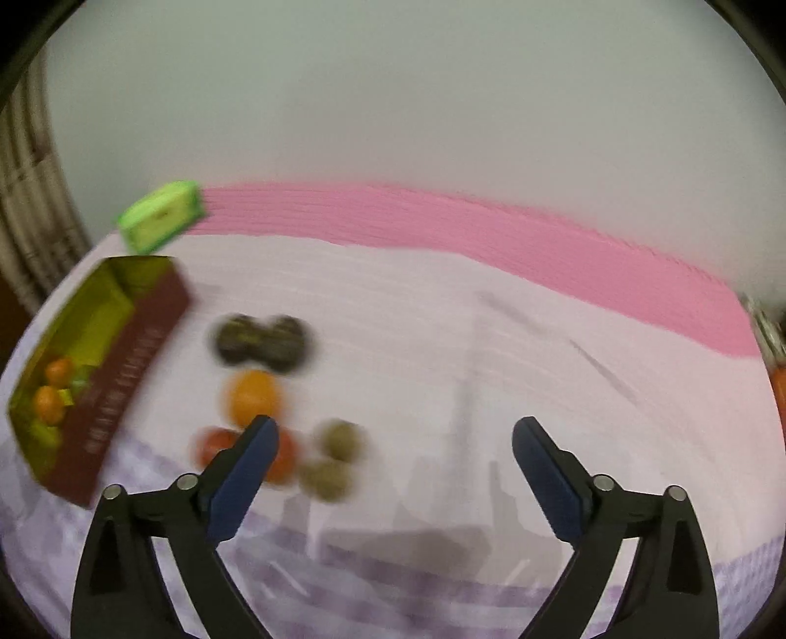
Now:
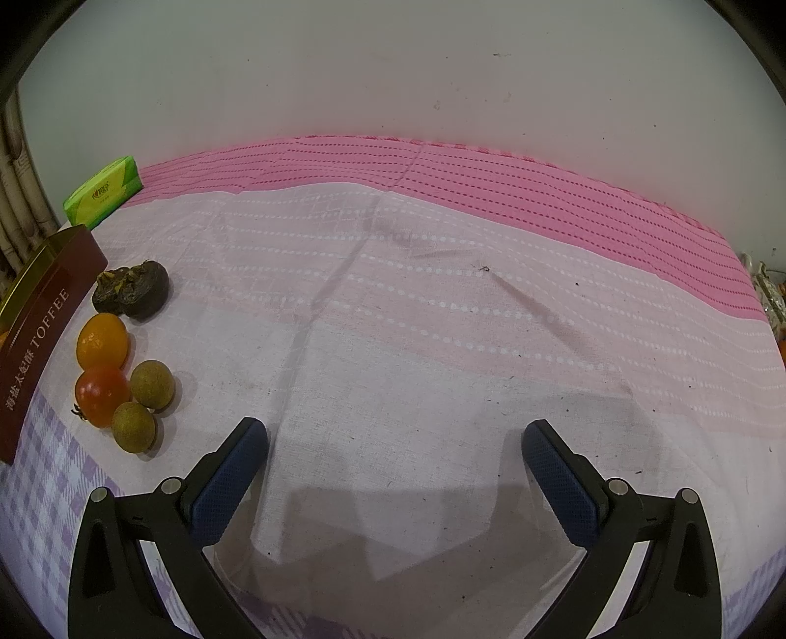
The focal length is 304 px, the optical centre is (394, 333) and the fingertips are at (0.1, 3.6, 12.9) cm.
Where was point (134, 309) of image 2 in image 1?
[280, 364]
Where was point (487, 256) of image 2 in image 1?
[570, 329]
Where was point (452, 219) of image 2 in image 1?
[539, 292]
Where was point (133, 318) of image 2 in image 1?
[276, 371]
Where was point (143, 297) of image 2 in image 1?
[294, 354]
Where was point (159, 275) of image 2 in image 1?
[308, 334]
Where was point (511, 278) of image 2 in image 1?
[585, 345]
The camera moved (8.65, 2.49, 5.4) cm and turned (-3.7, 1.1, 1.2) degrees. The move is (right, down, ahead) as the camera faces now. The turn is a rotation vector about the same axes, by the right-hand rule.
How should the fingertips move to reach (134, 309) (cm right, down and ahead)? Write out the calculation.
Same point in image 1: (280, 364)
Lens distortion: too large to triangulate
Depth ≈ 13.6 cm
Right of the camera ≈ -16.1 cm
Down from the camera ≈ -1.5 cm
Offset = (right, down, depth) - fingertips = (-16.1, -1.5, 13.6) - (0.1, 3.6, 12.9) = (-16.2, -5.1, 0.7) cm
Is that point where the fingertips would close? no
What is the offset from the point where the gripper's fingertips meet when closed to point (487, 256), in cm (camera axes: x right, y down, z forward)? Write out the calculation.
Same point in image 1: (570, 329)
Lens distortion: too large to triangulate
Depth ≈ 15.9 cm
Right of the camera ≈ 5.1 cm
Down from the camera ≈ -4.3 cm
Offset = (right, down, depth) - fingertips = (5.1, -4.3, 15.9) - (0.1, 3.6, 12.9) = (5.0, -7.9, 3.0) cm
Is that point where the fingertips would close? no
